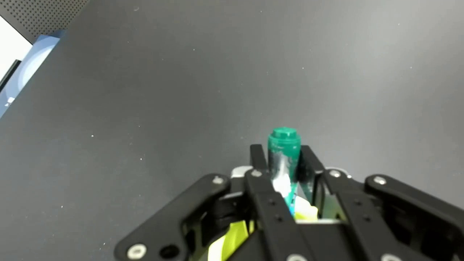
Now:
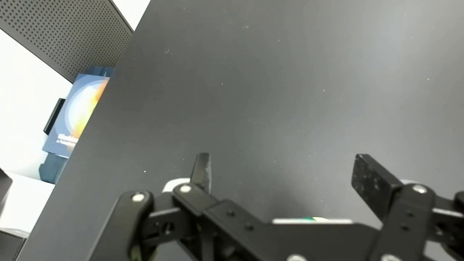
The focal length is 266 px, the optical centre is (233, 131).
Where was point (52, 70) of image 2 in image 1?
[10, 26]
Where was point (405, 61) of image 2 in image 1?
[390, 46]
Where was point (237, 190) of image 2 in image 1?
[196, 165]
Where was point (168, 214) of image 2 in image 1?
on the gripper
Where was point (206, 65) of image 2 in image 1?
[179, 28]
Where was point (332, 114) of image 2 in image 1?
[309, 93]
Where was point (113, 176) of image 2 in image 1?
[54, 139]
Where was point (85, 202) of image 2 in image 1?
[16, 165]
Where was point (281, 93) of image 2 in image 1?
[257, 66]
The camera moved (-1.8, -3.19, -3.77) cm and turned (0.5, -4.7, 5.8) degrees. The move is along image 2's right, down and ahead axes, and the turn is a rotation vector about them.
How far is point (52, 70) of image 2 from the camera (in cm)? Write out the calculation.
Same point in image 1: (10, 26)
Lens distortion: small
With the camera's turn undone = (10, 26) rotated by (-0.5, 4.7, -5.8) degrees = (37, 56)
Shift in x = 37 - 52 = -15 px
Pixels from centre = 37 - 233 = -196 px
Depth = (focal length * move right - pixels from centre * move ahead) / shift = (266 * (-1.8) - (-196) * (-3.77)) / (-15) = (-478.8 - 738.92) / (-15) = -1217.72 / (-15) = 81.2 cm
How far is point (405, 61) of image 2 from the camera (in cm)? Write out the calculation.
Same point in image 1: (390, 46)
Lens distortion: small
With the camera's turn undone = (390, 46) rotated by (-0.5, 4.7, -5.8) degrees = (410, 27)
Shift in y = 27 - 61 = -34 px
Pixels from centre = 27 - 131 = -104 px
Depth = (focal length * move down - pixels from centre * move ahead) / shift = (266 * (-3.19) - (-104) * (-3.77)) / (-34) = (-848.54 - 392.08) / (-34) = -1240.62 / (-34) = 36.5 cm
